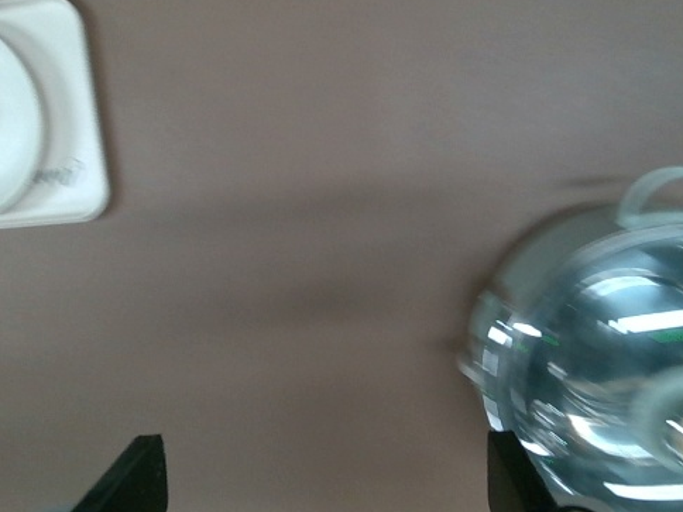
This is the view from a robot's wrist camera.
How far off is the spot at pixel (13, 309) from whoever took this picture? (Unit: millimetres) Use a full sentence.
From the viewpoint of this photo, the spot at pixel (13, 309) is 610 millimeters away.

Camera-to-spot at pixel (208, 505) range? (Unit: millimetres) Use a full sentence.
The depth at the spot at pixel (208, 505) is 611 millimeters.

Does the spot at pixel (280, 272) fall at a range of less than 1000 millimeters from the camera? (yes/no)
yes

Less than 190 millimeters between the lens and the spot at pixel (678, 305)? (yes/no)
no

